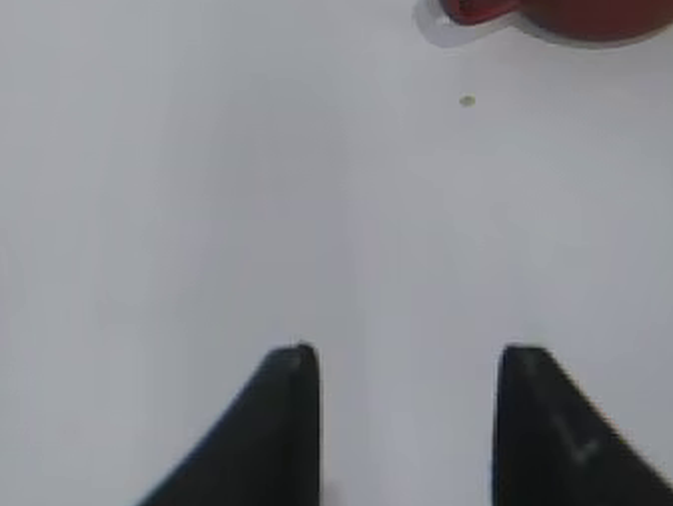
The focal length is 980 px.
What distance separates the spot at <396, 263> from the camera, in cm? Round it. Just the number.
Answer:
34
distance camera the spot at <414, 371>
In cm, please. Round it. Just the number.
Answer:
31
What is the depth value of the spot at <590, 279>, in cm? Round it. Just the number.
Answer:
32
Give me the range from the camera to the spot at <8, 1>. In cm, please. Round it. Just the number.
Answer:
46
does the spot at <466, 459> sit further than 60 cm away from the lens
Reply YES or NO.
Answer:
NO
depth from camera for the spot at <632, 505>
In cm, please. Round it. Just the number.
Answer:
8
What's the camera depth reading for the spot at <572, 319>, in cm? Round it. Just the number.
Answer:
32
